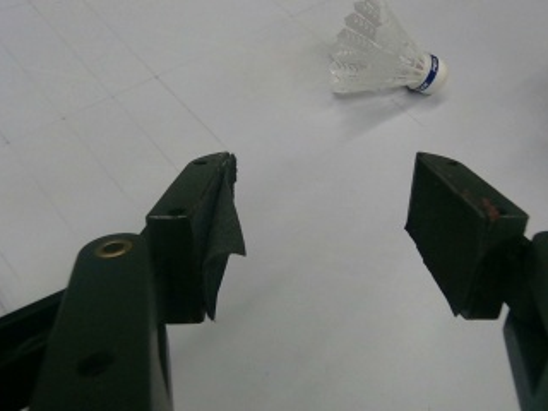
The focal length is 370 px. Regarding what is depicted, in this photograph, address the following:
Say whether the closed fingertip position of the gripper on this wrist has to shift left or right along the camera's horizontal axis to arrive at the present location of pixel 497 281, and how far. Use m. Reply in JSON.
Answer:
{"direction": "right", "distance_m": 0.039}

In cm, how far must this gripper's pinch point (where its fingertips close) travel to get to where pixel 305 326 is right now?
19.6

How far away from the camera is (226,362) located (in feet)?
0.80

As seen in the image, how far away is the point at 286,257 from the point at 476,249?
0.23m

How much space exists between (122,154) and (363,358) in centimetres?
25.3

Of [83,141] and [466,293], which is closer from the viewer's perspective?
[466,293]

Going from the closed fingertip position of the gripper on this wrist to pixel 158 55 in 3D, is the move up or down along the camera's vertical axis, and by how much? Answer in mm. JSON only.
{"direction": "up", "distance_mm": 151}

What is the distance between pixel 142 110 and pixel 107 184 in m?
0.09

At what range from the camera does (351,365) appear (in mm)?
273

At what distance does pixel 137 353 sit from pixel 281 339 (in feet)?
0.74

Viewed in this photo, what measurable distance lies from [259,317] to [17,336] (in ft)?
0.68

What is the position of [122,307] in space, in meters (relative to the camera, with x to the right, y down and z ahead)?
(-0.025, 0.017, 0.064)

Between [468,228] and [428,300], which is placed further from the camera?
[428,300]

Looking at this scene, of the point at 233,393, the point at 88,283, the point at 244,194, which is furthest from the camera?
the point at 244,194

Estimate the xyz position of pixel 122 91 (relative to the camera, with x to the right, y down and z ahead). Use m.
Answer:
(-0.138, -0.104, 0.353)

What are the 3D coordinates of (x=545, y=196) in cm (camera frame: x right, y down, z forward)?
(32.7, -1.1, 41.9)

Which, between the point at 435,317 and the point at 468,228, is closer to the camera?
the point at 468,228

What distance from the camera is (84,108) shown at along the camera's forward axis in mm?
330

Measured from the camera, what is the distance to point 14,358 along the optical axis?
0.07m

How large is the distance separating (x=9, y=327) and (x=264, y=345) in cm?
20.5

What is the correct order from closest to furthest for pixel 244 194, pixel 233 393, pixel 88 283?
pixel 88 283 < pixel 233 393 < pixel 244 194

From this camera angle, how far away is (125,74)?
1.196 feet

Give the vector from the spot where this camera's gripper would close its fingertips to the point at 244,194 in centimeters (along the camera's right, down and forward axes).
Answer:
(-3.9, -0.5, 22.3)

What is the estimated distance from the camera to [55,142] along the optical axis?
12.01 inches

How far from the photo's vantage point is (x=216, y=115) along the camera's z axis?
14.84 inches

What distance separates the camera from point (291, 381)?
0.823 feet

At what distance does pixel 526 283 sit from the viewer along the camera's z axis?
7.5cm
